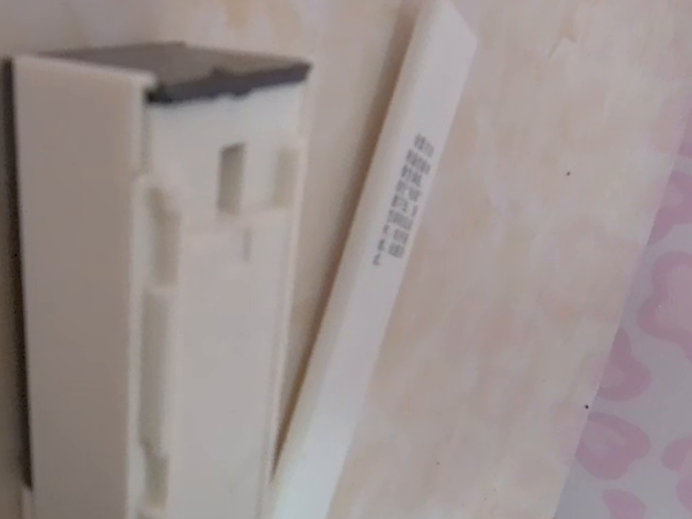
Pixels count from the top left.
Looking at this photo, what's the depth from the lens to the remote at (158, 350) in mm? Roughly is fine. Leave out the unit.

67

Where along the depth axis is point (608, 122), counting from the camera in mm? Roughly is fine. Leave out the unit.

354

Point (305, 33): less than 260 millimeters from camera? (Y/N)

Y.

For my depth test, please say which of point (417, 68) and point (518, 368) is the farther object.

point (518, 368)

